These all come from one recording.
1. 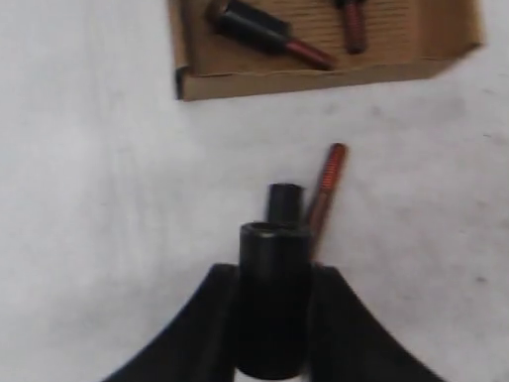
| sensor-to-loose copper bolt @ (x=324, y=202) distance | 259 mm |
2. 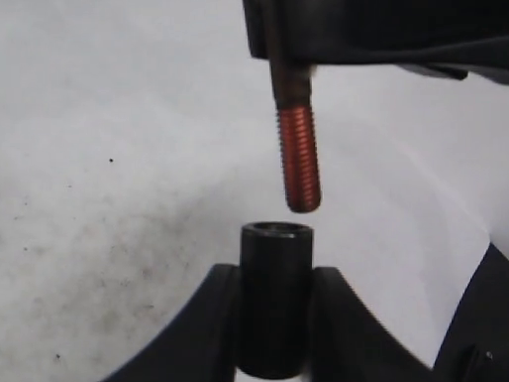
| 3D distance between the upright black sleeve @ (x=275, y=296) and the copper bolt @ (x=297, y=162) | 31 mm |
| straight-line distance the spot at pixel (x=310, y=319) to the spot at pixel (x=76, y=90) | 439 mm |
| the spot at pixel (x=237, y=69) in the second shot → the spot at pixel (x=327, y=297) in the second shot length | 595 mm |
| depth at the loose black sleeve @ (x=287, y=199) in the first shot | 248 mm |
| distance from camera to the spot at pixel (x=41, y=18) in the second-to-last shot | 254 mm |
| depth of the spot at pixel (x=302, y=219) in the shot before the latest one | 261 mm |
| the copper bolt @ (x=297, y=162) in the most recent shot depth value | 116 mm |
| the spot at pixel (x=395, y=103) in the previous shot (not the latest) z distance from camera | 282 mm |
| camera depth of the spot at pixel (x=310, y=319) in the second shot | 112 mm |
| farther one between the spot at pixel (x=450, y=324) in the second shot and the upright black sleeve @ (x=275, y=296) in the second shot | the spot at pixel (x=450, y=324) in the second shot |
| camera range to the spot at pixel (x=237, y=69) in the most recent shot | 662 mm |
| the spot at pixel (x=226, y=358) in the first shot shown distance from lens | 95 mm |
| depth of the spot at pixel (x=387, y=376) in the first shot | 73 mm |
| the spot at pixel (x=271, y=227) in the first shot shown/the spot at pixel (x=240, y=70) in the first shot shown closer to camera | the spot at pixel (x=271, y=227) in the first shot shown |
